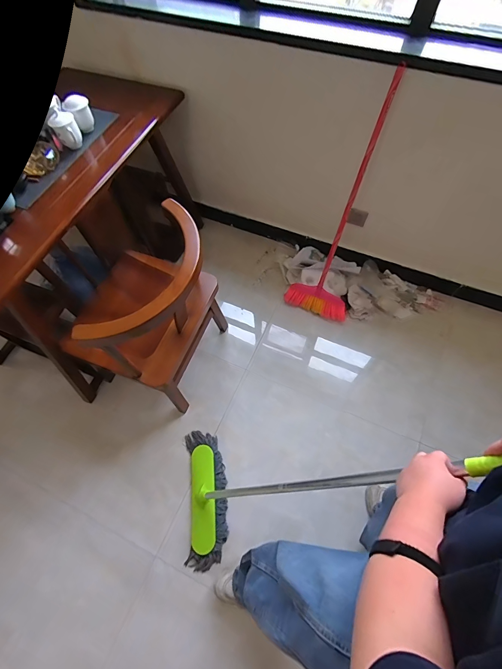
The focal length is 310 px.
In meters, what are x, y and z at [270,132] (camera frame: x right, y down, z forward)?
(0.078, -0.824, 1.276)

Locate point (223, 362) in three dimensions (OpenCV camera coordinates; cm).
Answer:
(-12.6, 12.6, 141.8)

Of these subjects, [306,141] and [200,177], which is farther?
[200,177]

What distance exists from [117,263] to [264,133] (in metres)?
0.803

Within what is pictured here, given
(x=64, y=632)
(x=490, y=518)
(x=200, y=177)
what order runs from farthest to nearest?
(x=200, y=177), (x=64, y=632), (x=490, y=518)

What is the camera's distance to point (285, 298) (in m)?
1.517

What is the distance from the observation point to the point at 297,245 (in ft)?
5.419

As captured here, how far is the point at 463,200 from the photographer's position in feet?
3.771

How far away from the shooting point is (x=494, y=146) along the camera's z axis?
3.123 ft

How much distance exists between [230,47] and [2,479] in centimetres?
183.7

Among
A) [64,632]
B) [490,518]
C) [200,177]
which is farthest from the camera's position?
[200,177]

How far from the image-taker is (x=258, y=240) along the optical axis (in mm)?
1681

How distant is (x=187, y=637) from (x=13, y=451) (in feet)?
3.272

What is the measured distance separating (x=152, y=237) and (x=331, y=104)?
35.59 inches

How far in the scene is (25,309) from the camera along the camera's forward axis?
992 millimetres

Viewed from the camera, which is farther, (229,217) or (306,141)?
(229,217)

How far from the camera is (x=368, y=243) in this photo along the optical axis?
1.477 metres

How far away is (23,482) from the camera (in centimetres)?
127.9

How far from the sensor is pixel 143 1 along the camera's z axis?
115.4cm

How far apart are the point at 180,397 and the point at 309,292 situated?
29.17 inches

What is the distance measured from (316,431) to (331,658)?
81.6cm

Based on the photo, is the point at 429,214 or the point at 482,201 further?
the point at 429,214

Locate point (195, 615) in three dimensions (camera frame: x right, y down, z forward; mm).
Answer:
(-189, 955, 1064)
